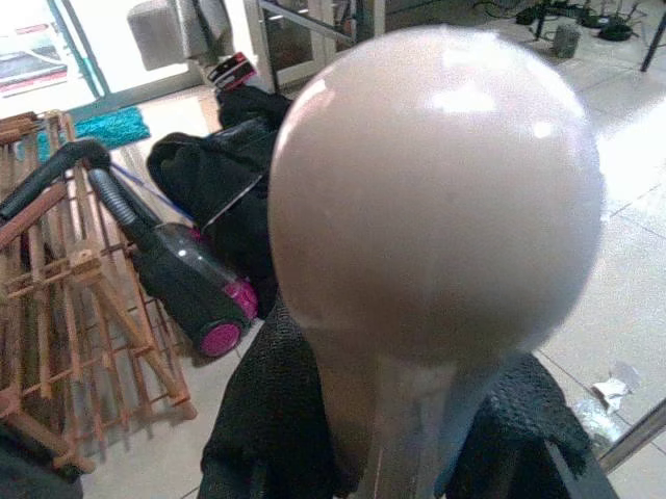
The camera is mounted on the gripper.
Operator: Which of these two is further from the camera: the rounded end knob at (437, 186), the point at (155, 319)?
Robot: the point at (155, 319)
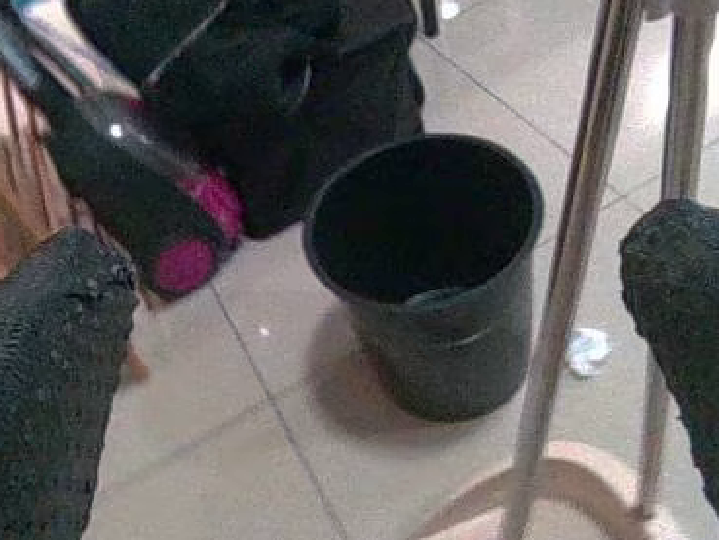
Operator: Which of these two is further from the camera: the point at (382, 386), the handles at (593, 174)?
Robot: the point at (382, 386)
